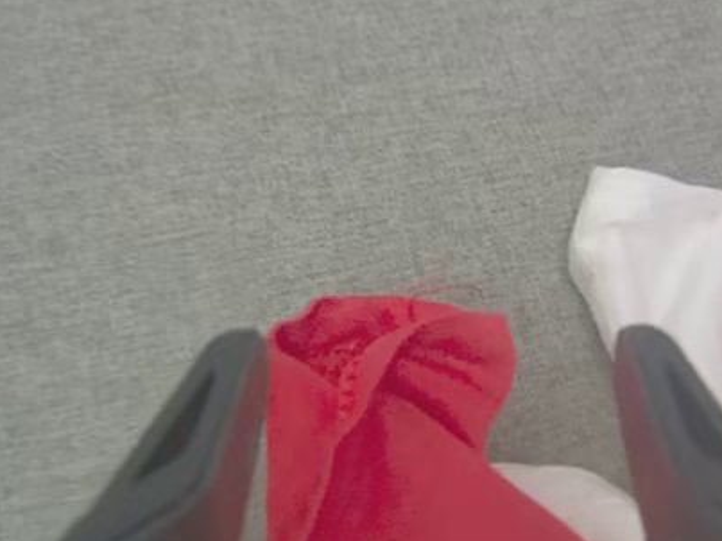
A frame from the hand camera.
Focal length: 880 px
Operator: Distance of the point at <674, 244> from camera < 10 centimetres?
[a] No
[b] Yes
Robot: [a] No
Operator: Could you work out the distance between the point at <31, 500> and the point at <355, 145>?
[a] 11 centimetres
[b] 6 centimetres
Robot: [a] 11 centimetres
Operator: Not the pixel distance, the real one: how far is the point at <8, 199> from the point at <246, 257>?
[a] 4 centimetres
[b] 6 centimetres
Robot: [b] 6 centimetres
Operator: Not the pixel distance, the real one: how far is the point at <190, 178> from the point at <674, 244>?
[a] 23 centimetres
[b] 47 centimetres
[c] 12 centimetres
[d] 94 centimetres
Robot: [c] 12 centimetres
Operator: Quick one: depth of the point at <8, 199>?
[a] 15 centimetres
[b] 22 centimetres
Robot: [b] 22 centimetres
